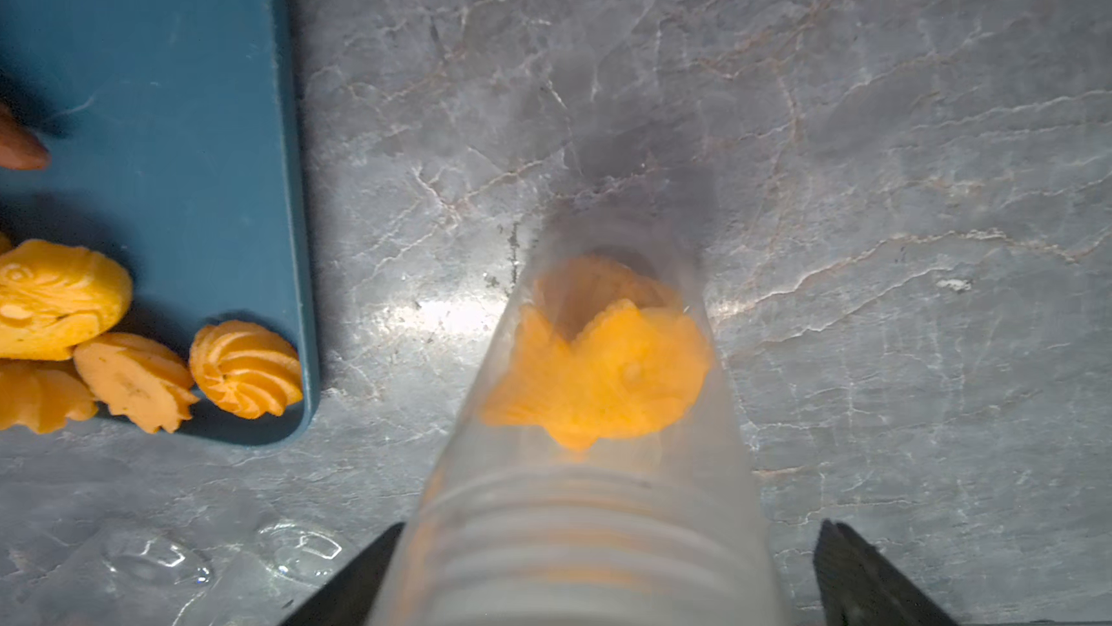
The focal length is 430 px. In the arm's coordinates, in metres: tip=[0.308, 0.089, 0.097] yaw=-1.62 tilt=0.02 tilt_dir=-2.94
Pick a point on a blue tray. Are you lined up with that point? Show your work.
Blue tray: at (143, 66)
Where the gripper would land: (615, 330)
Gap right in the picture ≈ -0.140 m
Gap up in the picture ≈ 0.087 m
Picture right, in the arm's axes = (cos(yaw), sin(yaw)) = (cos(-1.62), sin(-1.62)) = (-0.049, -0.999)
Picture up, in the arm's axes = (-sin(yaw), cos(yaw)) = (0.999, -0.049)
Move = gap right * picture right + gap up * picture up = -0.140 * (-0.049, -0.999) + 0.087 * (0.999, -0.049) = (0.094, 0.136) m
Goal = tip + move = (0.308, 0.089) + (0.094, 0.136) = (0.402, 0.225) m
Length of the move = sqrt(0.094^2 + 0.136^2) = 0.165 m
Lined up (within 0.02 m)? 0.165 >= 0.02, so no
